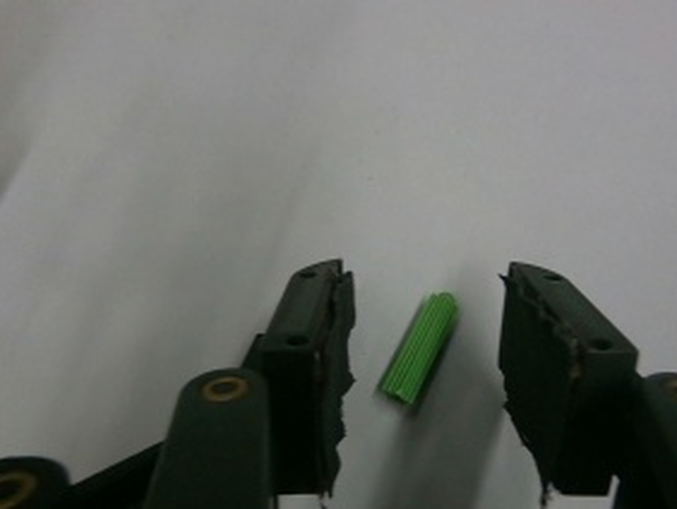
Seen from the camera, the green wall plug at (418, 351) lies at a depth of 11.1 cm.
